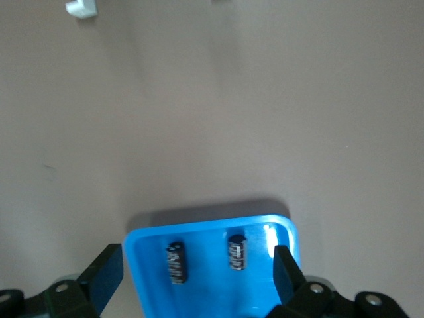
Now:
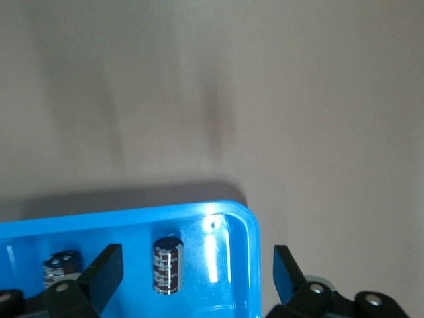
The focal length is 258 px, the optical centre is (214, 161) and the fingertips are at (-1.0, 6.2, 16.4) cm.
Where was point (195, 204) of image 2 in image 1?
[252, 217]
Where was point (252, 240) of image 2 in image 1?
[292, 239]
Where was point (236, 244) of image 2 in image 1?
[282, 240]
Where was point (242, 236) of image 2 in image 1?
[285, 236]
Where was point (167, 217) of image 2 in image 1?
[235, 224]
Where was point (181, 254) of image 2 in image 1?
[246, 245]
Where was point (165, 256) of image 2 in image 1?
[235, 248]
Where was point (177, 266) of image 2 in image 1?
[243, 254]
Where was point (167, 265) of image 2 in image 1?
[236, 253]
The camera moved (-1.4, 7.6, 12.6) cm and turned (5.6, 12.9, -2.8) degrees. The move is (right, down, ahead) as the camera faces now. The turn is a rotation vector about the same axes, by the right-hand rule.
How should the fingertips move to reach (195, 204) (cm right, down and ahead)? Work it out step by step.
In image 1: (252, 217)
Lens distortion: small
With the camera's turn undone = (252, 217) rotated by (-5.6, -12.9, 2.8) degrees = (190, 244)
Parallax in y = 244 - 204 = 40 px
Pixels from centre = 244 - 161 = 83 px
Depth = (focal length * move down - pixels from centre * move ahead) / parallax = (258 * 7.6 - 83 * 12.6) / 40 = (1960.8 - 1045.8) / 40 = 915 / 40 = 22.9 cm
Right of the camera = (x - centre x) * depth / focal length = (195 - 214) * 22.9 / 258 = -1.7 cm
Down from the camera = (y - centre y) * depth / focal length = (204 - 161) * 22.9 / 258 = 3.8 cm
Offset = (right, down, depth) - fingertips = (-1.7, 3.8, 22.9) - (-1.0, 6.2, 16.4) = (-0.7, -2.4, 6.5) cm
Between the fingers? no
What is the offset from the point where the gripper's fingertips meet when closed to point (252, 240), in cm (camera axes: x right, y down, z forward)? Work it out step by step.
In image 1: (292, 239)
Lens distortion: small
With the camera's turn undone = (292, 239) rotated by (-5.6, -12.9, 2.8) degrees = (229, 266)
Parallax in y = 266 - 240 = 26 px
Pixels from centre = 266 - 161 = 105 px
Depth = (focal length * move down - pixels from centre * move ahead) / parallax = (258 * 7.6 - 105 * 12.6) / 26 = (1960.8 - 1323) / 26 = 637.8 / 26 = 24.5 cm
Right of the camera = (x - centre x) * depth / focal length = (252 - 214) * 24.5 / 258 = 3.6 cm
Down from the camera = (y - centre y) * depth / focal length = (240 - 161) * 24.5 / 258 = 7.5 cm
Offset = (right, down, depth) - fingertips = (3.6, 7.5, 24.5) - (-1.0, 6.2, 16.4) = (4.6, 1.3, 8.1) cm
Between the fingers? no
